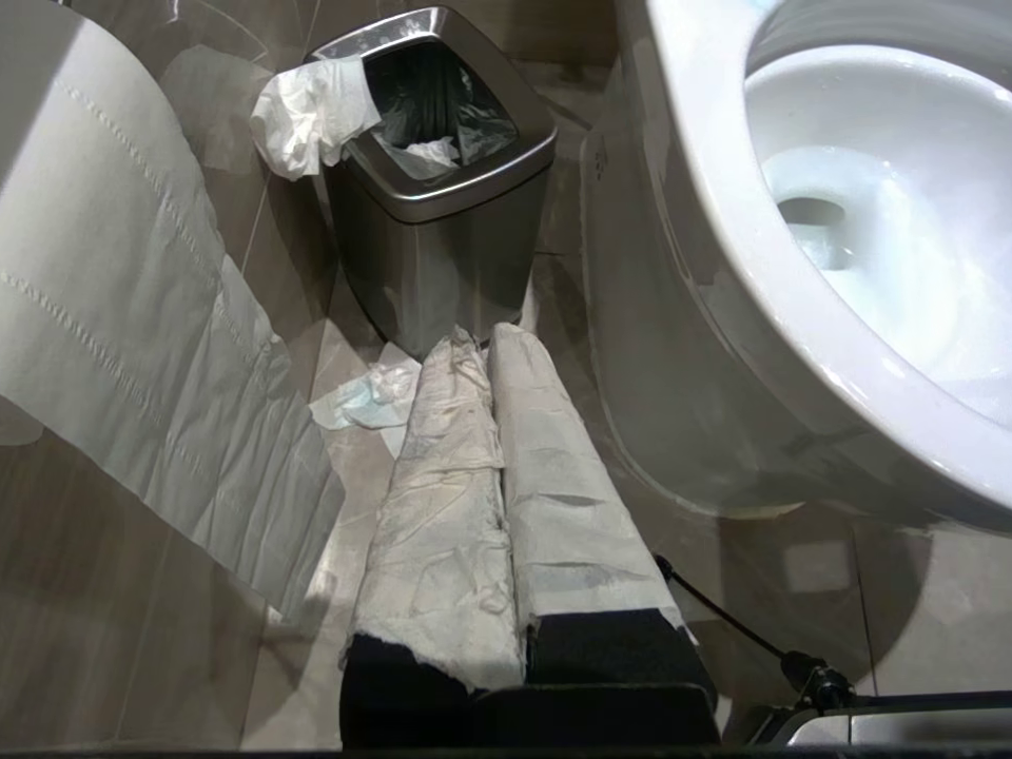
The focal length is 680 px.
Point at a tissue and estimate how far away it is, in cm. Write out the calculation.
Pixel: (313, 106)
Edges: (253, 138), (371, 99)
Apparent size = sqrt((371 - 253)^2 + (138 - 99)^2) = 124 px
True size ≈ 10.5 cm
Depth = focal length * true size / apparent size = 680 * 10.5 / 124 = 57.6 cm
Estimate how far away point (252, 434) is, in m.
0.316
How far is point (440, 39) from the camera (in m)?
0.656
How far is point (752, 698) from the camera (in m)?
0.663
